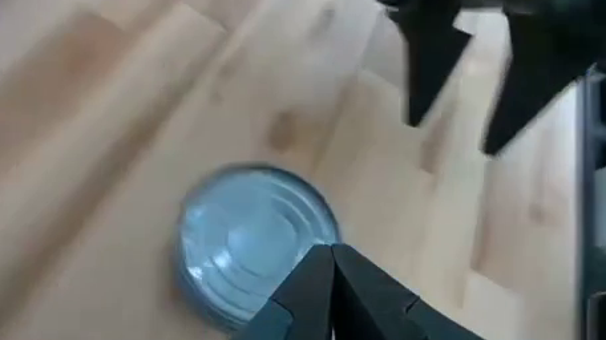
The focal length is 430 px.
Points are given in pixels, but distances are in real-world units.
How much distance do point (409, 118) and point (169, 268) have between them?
0.640ft

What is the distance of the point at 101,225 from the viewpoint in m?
0.218

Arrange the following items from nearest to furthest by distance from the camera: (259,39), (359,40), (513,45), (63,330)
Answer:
(63,330)
(513,45)
(259,39)
(359,40)

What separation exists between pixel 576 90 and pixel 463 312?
0.317 metres

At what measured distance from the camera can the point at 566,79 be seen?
0.754 feet

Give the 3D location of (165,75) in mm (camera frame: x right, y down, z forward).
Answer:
(-88, -61, 276)

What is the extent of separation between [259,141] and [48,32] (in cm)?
14.3

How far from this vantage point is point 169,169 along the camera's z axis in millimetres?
247

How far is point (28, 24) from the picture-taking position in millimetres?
256

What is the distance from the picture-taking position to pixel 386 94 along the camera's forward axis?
13.60 inches

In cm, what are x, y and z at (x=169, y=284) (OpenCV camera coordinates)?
(-6.9, 5.9, 21.6)

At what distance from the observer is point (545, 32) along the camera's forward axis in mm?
208

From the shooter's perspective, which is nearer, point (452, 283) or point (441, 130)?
point (452, 283)

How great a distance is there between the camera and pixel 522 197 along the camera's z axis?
0.350 meters

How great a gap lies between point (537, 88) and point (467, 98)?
153 mm

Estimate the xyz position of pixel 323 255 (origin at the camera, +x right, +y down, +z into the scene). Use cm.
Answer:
(0.4, 1.9, 9.5)

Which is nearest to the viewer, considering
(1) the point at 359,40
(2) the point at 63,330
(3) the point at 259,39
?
(2) the point at 63,330

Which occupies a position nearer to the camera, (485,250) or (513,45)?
(513,45)

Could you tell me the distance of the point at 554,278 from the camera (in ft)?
1.051

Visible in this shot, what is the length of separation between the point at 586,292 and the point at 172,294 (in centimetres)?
29.9

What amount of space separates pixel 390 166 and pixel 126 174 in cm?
17.6

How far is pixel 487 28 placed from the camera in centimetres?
45.3

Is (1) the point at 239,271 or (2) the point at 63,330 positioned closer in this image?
(2) the point at 63,330
